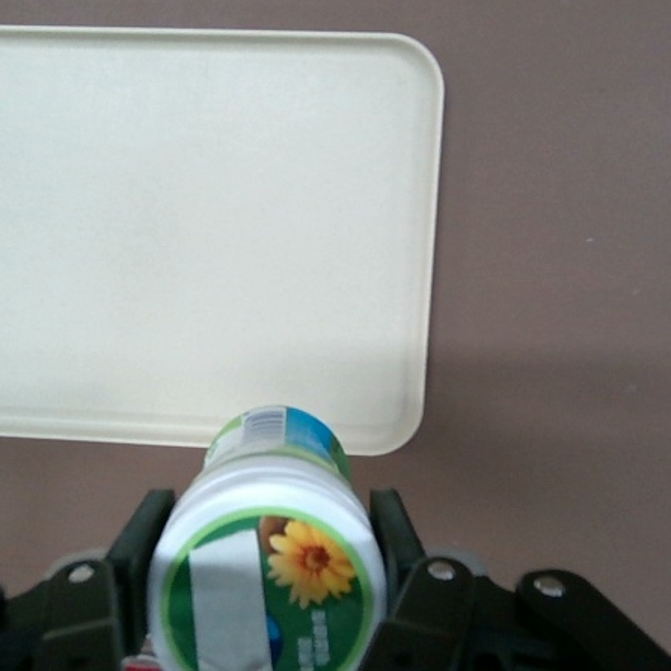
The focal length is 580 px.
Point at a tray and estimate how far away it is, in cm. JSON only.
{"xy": [128, 234], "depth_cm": 38.3}
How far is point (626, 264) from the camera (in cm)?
37.6
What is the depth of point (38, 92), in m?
0.370
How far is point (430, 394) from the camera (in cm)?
39.4
